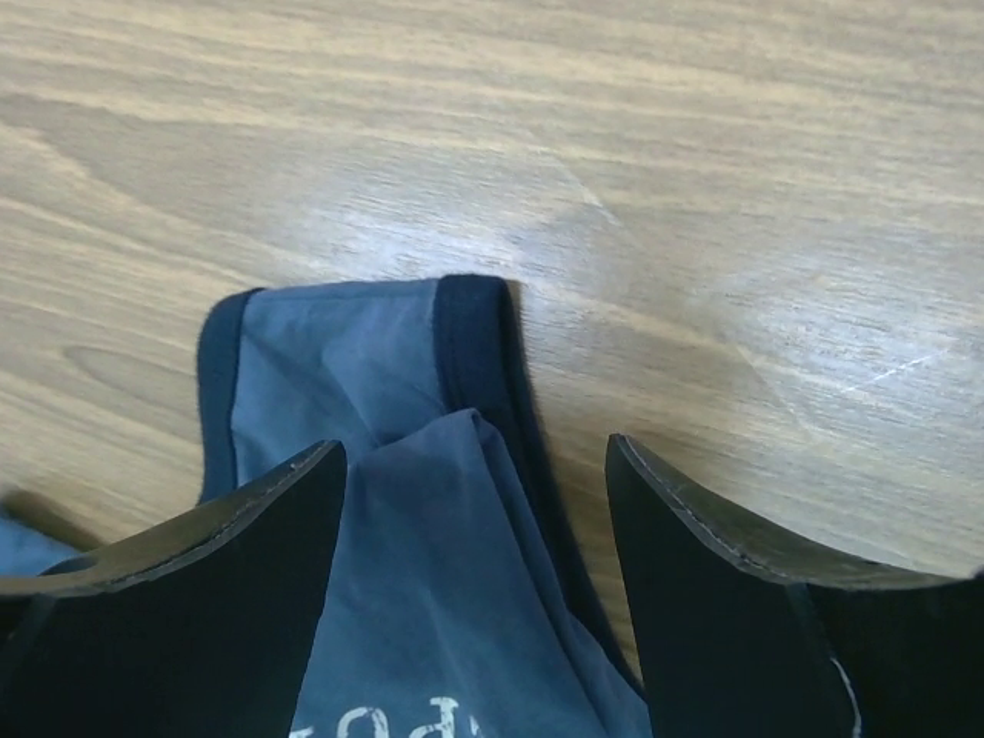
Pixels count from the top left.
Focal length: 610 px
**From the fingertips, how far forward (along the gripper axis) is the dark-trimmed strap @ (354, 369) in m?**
0.02 meters.

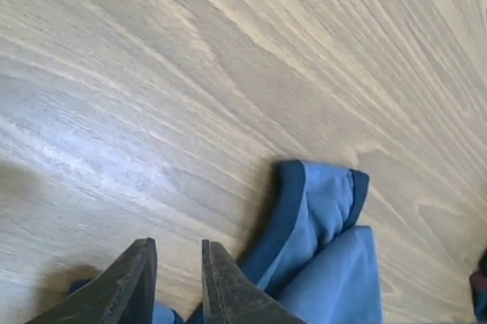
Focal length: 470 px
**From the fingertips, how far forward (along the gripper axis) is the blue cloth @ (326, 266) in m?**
0.06 meters.

